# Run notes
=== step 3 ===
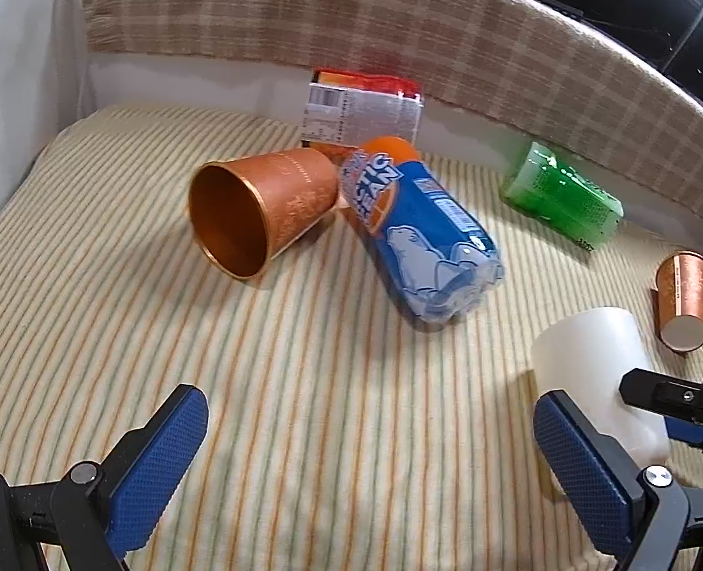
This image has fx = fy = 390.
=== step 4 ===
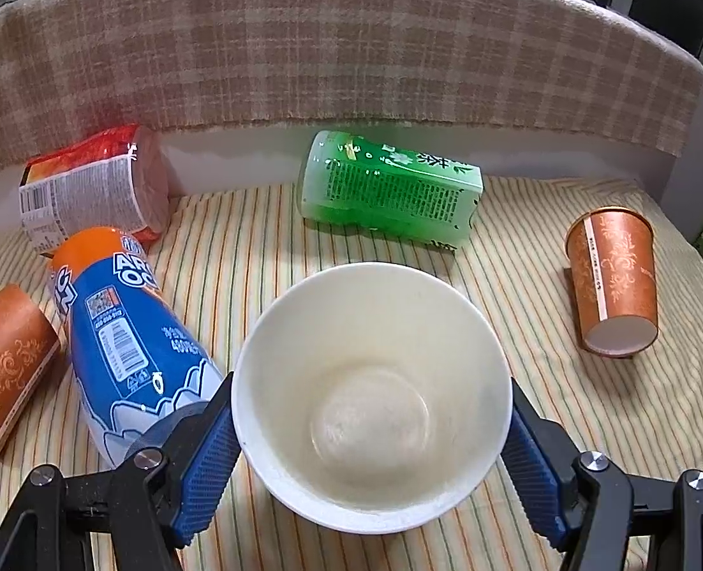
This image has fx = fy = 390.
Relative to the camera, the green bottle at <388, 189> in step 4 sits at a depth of 24.7 cm.
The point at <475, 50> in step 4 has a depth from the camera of 25.0 cm.
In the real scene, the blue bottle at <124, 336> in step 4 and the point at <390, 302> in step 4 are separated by 10.6 cm, point to point.
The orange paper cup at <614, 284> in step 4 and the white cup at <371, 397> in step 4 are 17.1 cm apart.
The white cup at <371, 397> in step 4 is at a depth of 14.0 cm.
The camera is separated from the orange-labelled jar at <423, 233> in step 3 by 22.1 cm.
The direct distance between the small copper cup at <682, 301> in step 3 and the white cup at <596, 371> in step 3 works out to 20.7 cm.
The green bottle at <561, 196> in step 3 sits 32.9 cm from the camera.
